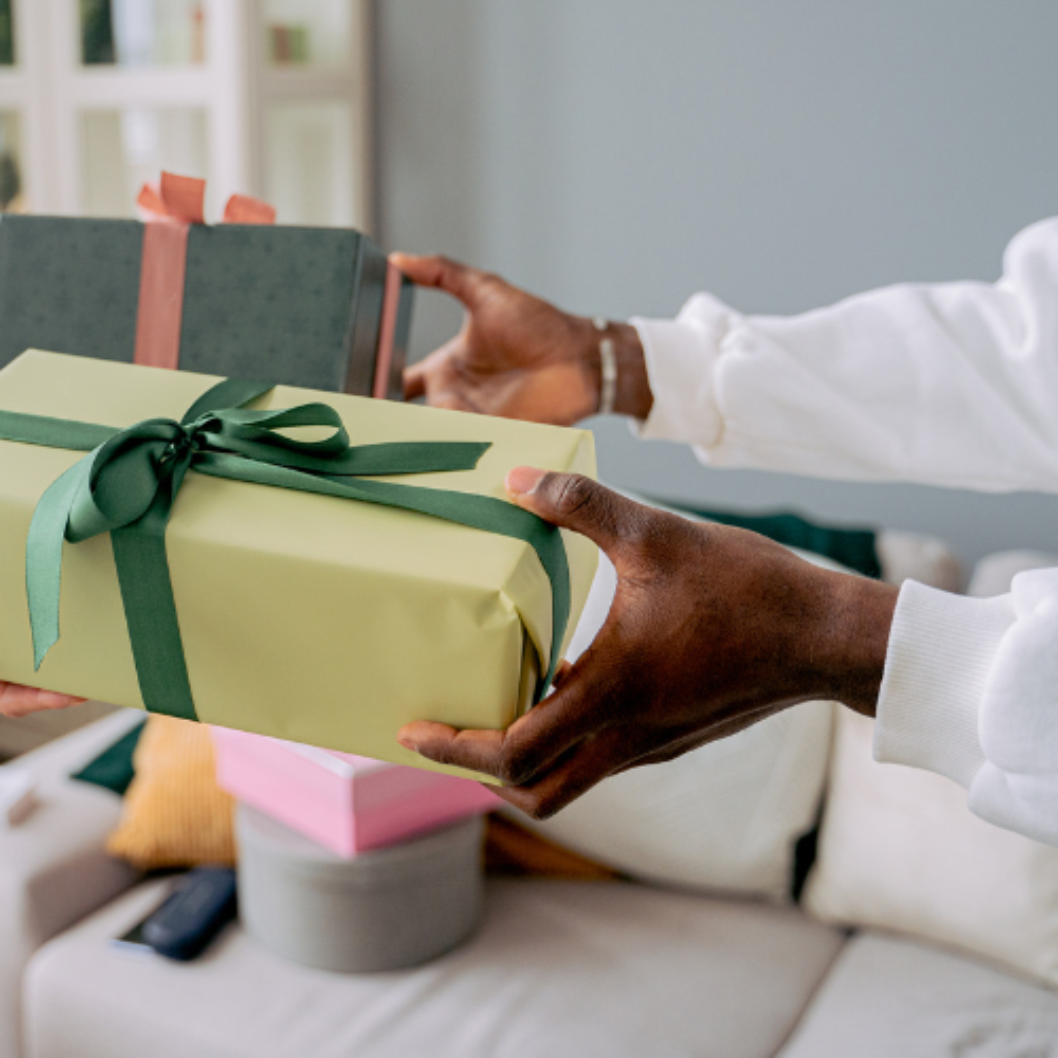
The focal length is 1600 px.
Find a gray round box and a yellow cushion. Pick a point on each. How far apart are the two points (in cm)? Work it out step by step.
Gray round box: pixel (358, 896), depth ~ 147.5 cm
Yellow cushion: pixel (174, 800), depth ~ 159.6 cm
Difference across the image ~ 20.8 cm
Depth difference = 159.6 - 147.5 = 12.1 cm
Total distance = sqrt(difference across the image**2 + depth difference**2) = sqrt(20.8**2 + 12.1**2) = 24.1 cm
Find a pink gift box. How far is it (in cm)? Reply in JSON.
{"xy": [341, 792], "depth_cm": 145.6}
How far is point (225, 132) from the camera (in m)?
1.966
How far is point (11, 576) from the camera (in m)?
0.998
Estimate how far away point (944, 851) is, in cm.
149.2
